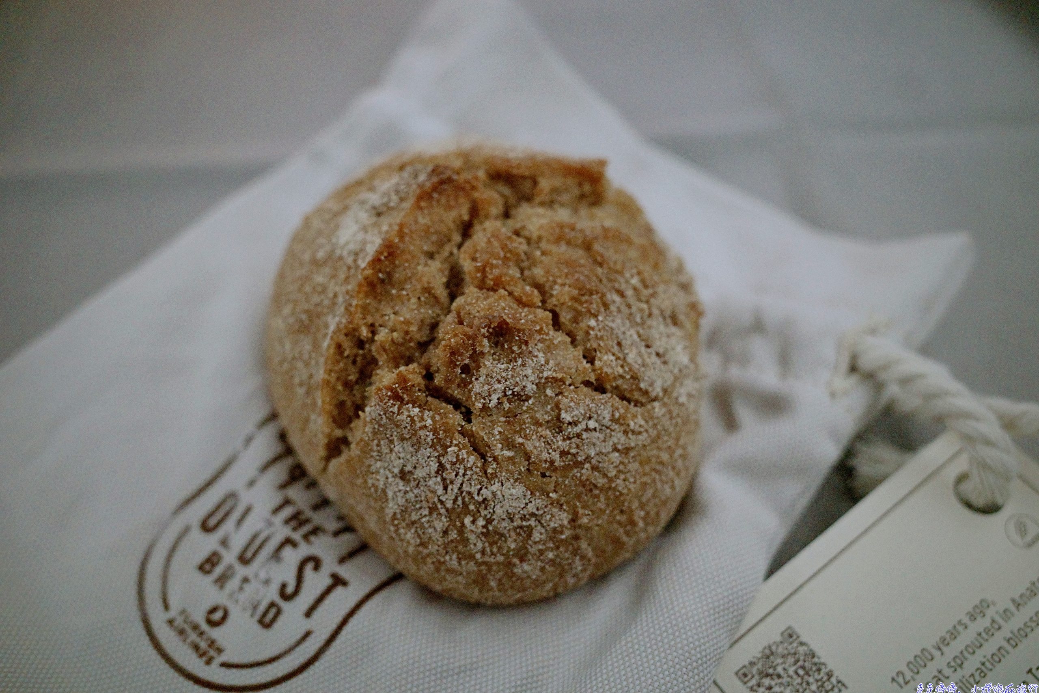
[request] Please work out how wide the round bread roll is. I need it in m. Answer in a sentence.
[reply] I'd estimate 0.080 metres.
